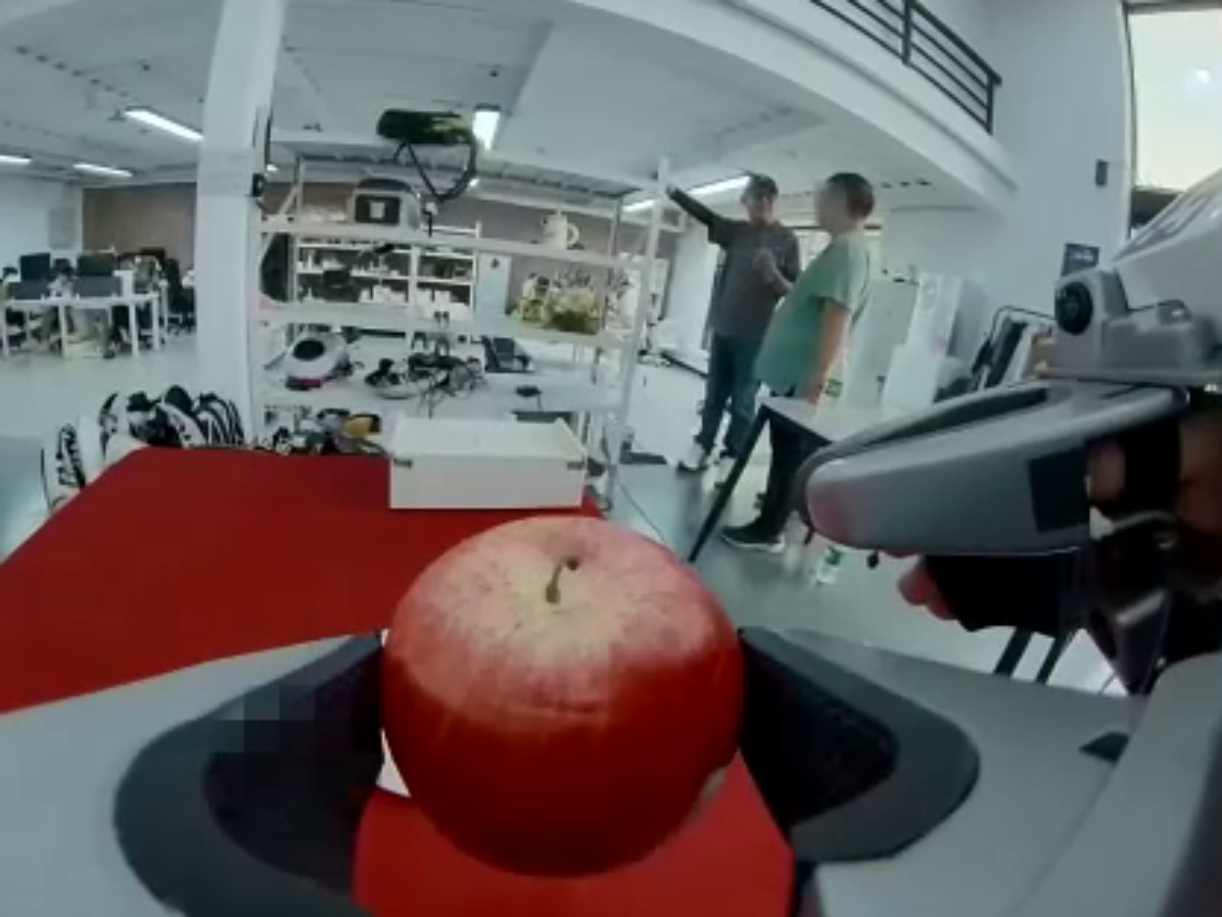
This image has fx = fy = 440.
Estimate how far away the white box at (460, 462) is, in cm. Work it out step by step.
True size ≈ 24.1 cm
Opposite edges: (392, 462), (586, 462)
Apparent size = 586 - 392 = 194 px
Depth = focal length · true size / apparent size = 440 · 24.1 / 194 = 54.7 cm
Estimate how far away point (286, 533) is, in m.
0.446
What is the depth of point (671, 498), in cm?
233.5
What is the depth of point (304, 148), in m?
1.898
